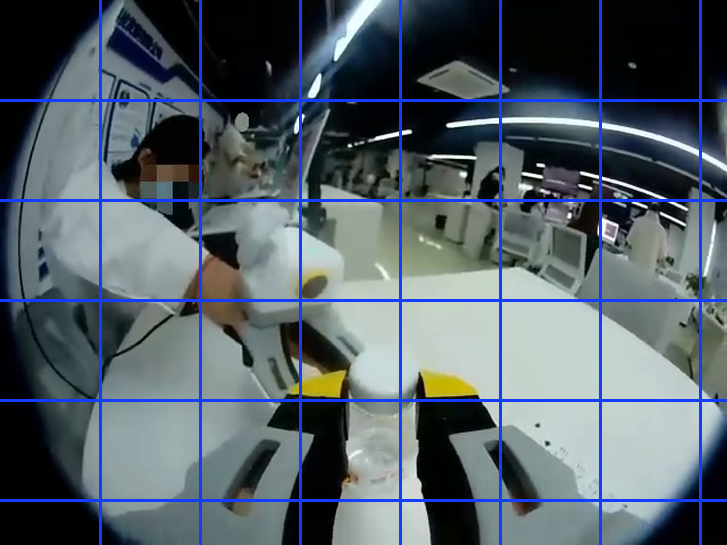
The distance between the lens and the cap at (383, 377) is 3.9 inches.
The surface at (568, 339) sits 15.7 inches from the camera.
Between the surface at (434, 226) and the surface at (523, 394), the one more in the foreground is the surface at (523, 394).
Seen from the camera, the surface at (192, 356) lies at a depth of 10.5 inches.
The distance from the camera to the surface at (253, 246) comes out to 5.6 inches.
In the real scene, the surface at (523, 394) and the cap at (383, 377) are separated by 12.3 inches, point to point.
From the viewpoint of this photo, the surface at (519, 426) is 8.6 inches away.
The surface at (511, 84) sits 85.3 inches from the camera.
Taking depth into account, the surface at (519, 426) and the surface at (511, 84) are 145.2 inches apart.
